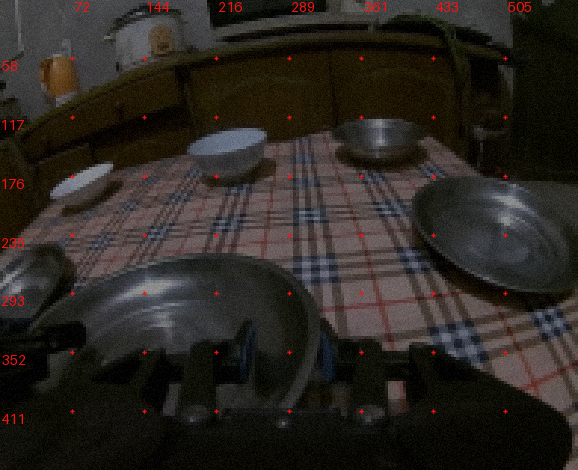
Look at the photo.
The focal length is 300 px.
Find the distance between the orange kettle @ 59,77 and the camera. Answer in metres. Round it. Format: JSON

{"result_m": 0.76}

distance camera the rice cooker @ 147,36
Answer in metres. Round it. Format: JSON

{"result_m": 0.75}

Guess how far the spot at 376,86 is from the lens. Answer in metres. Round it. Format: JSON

{"result_m": 0.70}

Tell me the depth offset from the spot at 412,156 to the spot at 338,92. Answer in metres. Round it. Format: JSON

{"result_m": 0.23}

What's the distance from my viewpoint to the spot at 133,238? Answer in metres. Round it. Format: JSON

{"result_m": 0.38}

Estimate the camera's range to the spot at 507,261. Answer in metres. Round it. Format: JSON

{"result_m": 0.24}

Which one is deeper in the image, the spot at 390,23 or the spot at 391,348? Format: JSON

{"result": "spot at 390,23"}

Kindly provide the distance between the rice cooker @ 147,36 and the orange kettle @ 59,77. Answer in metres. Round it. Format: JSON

{"result_m": 0.40}

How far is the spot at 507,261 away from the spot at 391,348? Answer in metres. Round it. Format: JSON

{"result_m": 0.17}

